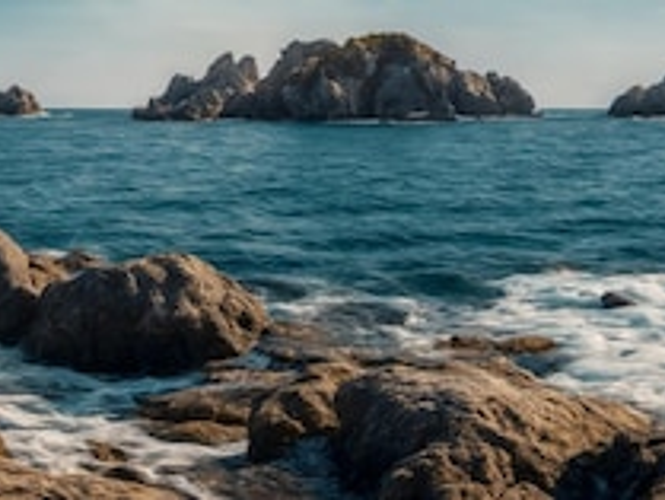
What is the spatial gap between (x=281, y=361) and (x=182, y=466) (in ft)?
21.5

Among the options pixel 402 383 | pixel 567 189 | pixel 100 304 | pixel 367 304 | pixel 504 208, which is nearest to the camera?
pixel 402 383

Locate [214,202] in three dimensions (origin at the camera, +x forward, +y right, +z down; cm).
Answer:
(5542, -490, -204)

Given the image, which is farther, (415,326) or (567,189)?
(567,189)

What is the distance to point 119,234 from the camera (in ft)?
148

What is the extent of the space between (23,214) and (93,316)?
30.0 meters

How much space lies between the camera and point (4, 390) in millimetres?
21506

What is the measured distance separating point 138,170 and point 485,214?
34.8m

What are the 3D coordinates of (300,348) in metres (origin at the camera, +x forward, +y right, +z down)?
(24.35, -0.57, 1.87)

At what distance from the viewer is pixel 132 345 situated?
22.8 metres

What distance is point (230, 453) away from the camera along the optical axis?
17.1m

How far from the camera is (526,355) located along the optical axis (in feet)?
77.0

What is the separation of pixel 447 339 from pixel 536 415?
10257mm

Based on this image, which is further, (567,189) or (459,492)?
(567,189)

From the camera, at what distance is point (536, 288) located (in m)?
30.9

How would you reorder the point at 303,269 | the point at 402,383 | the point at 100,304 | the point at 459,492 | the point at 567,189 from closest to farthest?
1. the point at 459,492
2. the point at 402,383
3. the point at 100,304
4. the point at 303,269
5. the point at 567,189

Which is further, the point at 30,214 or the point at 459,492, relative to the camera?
the point at 30,214

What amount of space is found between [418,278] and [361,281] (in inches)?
59.2

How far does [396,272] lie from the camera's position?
1330 inches

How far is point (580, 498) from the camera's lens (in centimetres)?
1396

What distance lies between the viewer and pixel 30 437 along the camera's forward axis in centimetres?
1850

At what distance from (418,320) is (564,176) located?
142 ft

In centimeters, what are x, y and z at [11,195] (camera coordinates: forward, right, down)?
(6151, -1459, -250)
